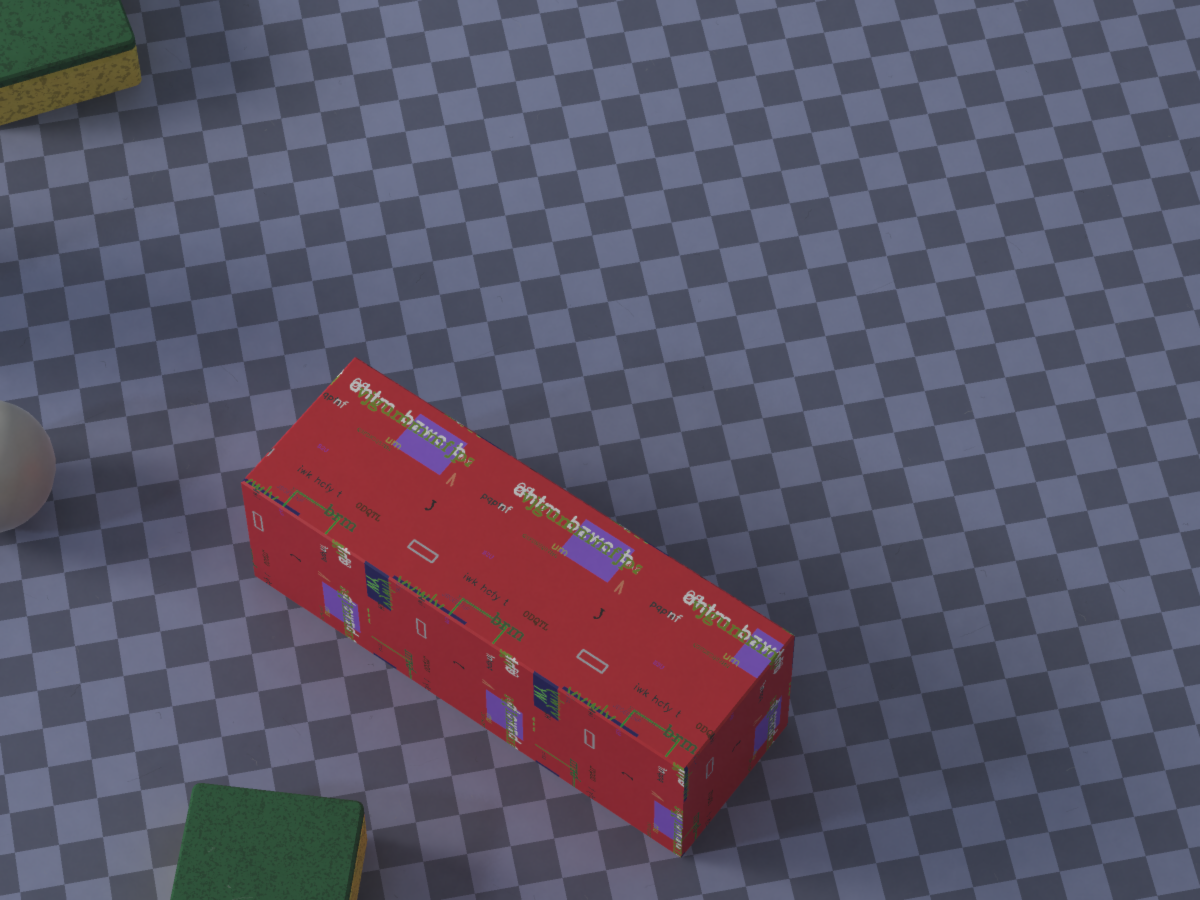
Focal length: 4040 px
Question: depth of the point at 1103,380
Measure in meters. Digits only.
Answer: 1.51

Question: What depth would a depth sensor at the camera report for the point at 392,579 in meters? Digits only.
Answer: 1.39

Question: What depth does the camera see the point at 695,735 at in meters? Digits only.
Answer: 1.36

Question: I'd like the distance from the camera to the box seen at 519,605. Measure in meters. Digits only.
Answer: 1.39

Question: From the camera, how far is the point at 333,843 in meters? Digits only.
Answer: 1.38

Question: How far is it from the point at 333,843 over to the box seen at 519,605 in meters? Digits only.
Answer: 0.10

